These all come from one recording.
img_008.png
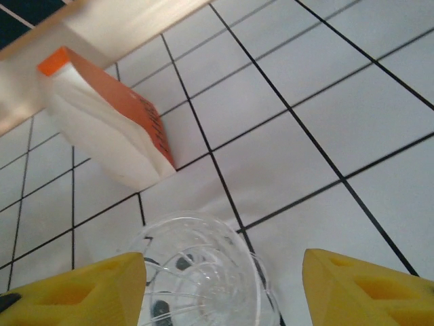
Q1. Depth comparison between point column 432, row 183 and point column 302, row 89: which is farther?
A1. Point column 302, row 89 is further.

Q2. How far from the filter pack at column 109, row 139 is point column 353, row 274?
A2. Roughly 25.0 centimeters in a straight line.

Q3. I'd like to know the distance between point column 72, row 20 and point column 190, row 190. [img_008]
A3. Somewhere around 36.1 centimeters.

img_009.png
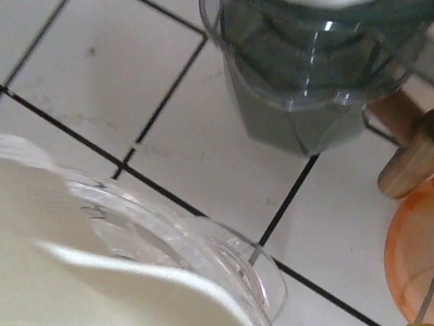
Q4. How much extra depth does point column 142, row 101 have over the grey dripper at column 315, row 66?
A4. 11.4 centimeters.

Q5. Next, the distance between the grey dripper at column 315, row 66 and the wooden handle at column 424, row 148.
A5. 5.4 centimeters or so.

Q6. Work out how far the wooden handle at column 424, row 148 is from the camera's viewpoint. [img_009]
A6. 16.7 centimeters from the camera.

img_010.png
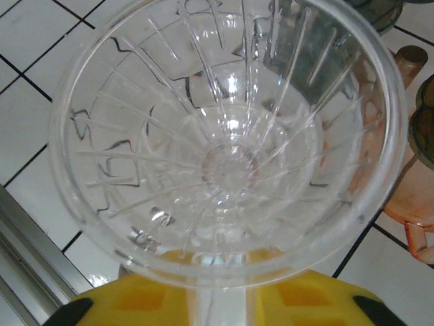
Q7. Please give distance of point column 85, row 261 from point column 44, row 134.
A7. About 14.7 centimeters, straight-line.

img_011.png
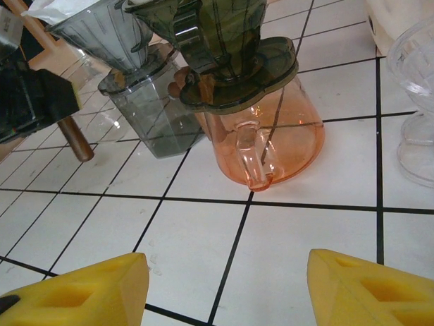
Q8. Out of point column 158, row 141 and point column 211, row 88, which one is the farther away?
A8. point column 158, row 141

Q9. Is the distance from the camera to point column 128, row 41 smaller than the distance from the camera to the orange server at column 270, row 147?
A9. No

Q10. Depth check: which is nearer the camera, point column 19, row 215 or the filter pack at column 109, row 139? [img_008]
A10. The filter pack at column 109, row 139 is closest.

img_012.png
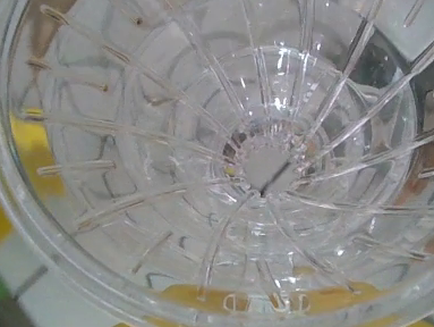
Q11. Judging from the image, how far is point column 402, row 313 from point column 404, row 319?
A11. Around 0.1 centimeters.

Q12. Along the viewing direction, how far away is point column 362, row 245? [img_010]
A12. About 24.0 centimeters from the camera.

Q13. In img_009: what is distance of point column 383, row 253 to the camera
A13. I'd say 24.4 centimeters.

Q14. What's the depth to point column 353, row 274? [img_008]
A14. I'd say 7.0 centimeters.

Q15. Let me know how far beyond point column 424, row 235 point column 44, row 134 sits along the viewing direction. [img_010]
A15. 7.7 centimeters, approximately.

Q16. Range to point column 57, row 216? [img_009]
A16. It's roughly 7.2 centimeters from the lens.

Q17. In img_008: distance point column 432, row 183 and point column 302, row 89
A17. Estimated: 15.4 centimeters.

